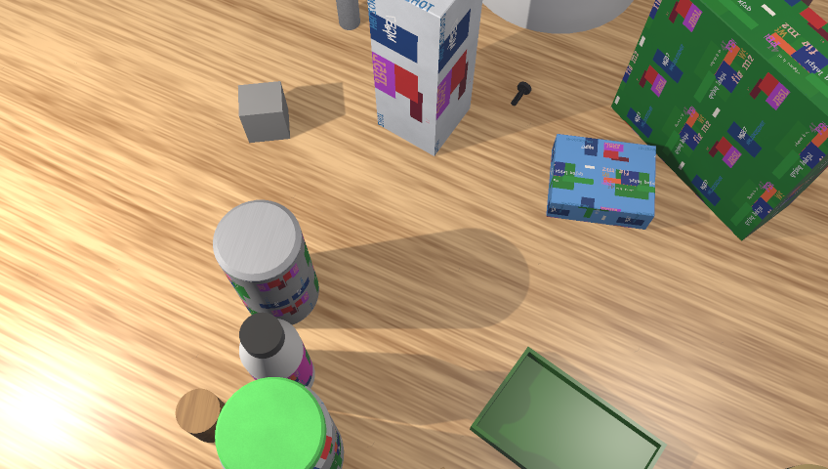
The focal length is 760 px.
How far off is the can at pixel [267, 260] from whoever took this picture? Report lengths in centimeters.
55.6
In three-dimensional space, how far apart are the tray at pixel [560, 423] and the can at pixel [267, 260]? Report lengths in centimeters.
27.4
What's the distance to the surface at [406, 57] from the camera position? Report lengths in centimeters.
61.7
